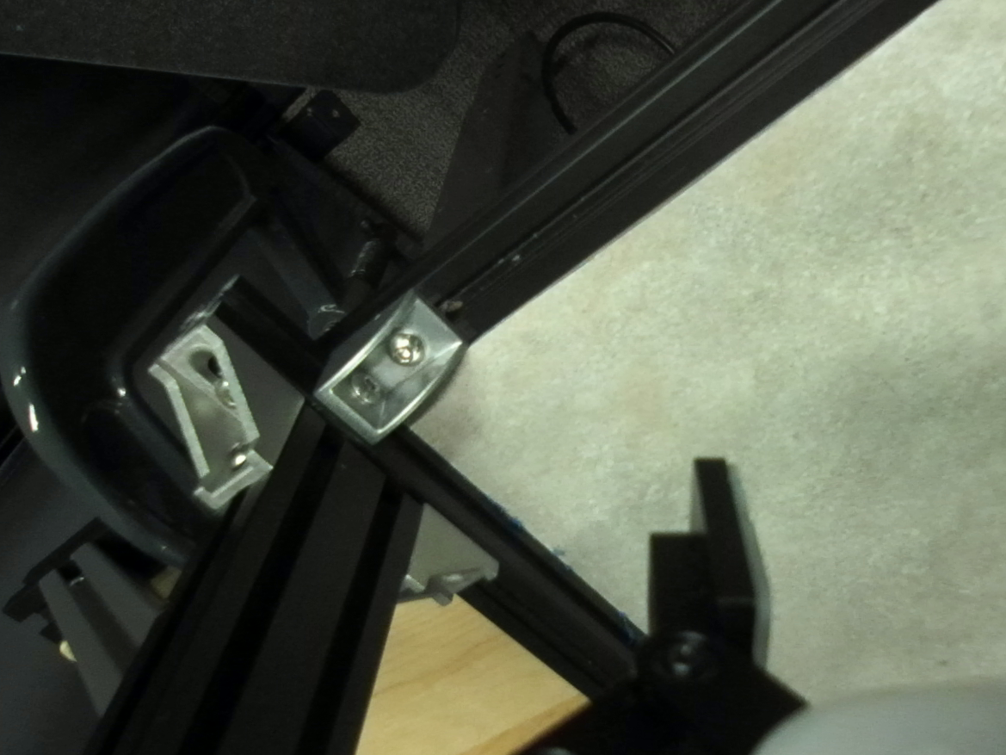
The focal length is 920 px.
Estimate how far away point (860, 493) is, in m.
0.263
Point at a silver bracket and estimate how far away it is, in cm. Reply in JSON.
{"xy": [391, 362], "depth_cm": 22.6}
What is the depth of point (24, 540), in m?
0.539
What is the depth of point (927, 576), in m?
0.283
